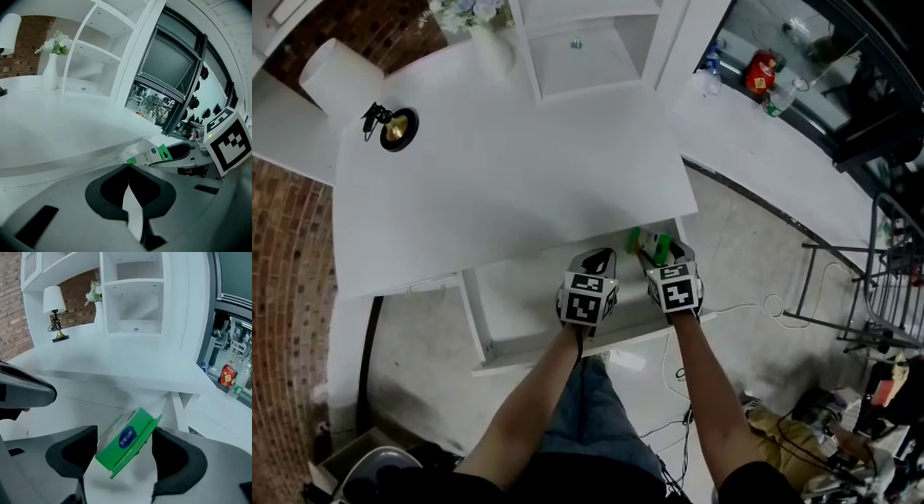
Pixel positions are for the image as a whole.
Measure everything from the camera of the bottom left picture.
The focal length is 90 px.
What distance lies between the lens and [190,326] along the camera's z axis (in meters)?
0.433

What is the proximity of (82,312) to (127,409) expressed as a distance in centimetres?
123.7

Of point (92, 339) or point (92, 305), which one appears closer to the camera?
point (92, 339)

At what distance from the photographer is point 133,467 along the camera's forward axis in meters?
0.135

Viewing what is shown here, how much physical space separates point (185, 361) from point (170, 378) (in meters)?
0.079

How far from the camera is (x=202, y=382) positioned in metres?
0.109

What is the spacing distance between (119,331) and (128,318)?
23.0cm

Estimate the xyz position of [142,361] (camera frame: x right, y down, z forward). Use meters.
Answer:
(0.031, -0.032, 0.170)

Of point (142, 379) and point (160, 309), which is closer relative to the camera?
point (142, 379)

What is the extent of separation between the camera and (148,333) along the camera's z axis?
0.397 m

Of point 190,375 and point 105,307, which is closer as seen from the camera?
point 190,375

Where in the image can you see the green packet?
[127, 442]

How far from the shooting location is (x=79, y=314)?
0.903 m

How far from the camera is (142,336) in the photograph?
1.302 ft

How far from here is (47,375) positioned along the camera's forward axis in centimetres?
16.8

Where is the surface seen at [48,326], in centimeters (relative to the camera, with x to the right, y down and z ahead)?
(-74.2, -52.2, 65.3)

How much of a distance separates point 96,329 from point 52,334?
0.576m

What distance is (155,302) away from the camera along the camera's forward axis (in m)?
0.519
